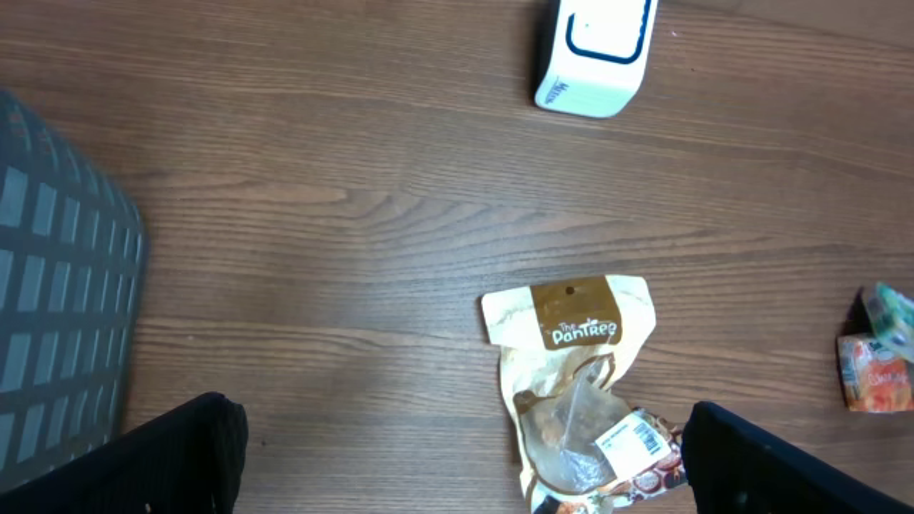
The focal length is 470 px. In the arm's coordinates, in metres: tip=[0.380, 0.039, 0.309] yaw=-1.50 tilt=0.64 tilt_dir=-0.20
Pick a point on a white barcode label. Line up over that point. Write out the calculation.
White barcode label: pixel (633, 444)
Where the gripper would land: (385, 354)
Error right in the image ≈ 0.195 m
Error up in the image ≈ -0.069 m
Image right, in the arm's axes = (cos(yaw), sin(yaw)) = (cos(-1.50), sin(-1.50)) = (0.071, -0.997)
Image up, in the arm's axes = (-sin(yaw), cos(yaw)) = (0.997, 0.071)
Move = error right × image right + error up × image up = 0.195 × (0.071, -0.997) + (-0.069) × (0.997, 0.071) = (-0.055, -0.199) m
Target = tip + move = (0.380, 0.039) + (-0.055, -0.199) = (0.325, -0.160) m
Length of the move = √((-0.055)² + (-0.199)²) = 0.206 m
Lined up before the move (within 0.02 m)? 0.206 ≥ 0.02, so no
